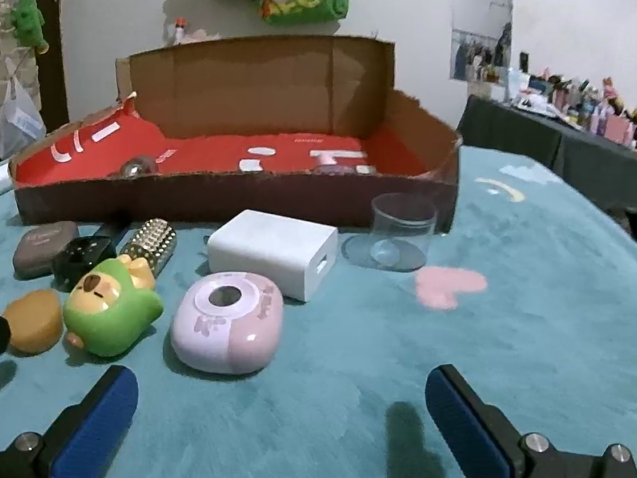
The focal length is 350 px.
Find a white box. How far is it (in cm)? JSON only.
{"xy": [273, 250], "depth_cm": 17.1}
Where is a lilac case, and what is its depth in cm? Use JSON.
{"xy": [228, 322], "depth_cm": 12.9}
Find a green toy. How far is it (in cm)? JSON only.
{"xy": [107, 302], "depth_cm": 13.1}
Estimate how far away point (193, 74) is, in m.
0.411
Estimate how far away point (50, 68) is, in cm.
115.5
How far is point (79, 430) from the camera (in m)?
0.070
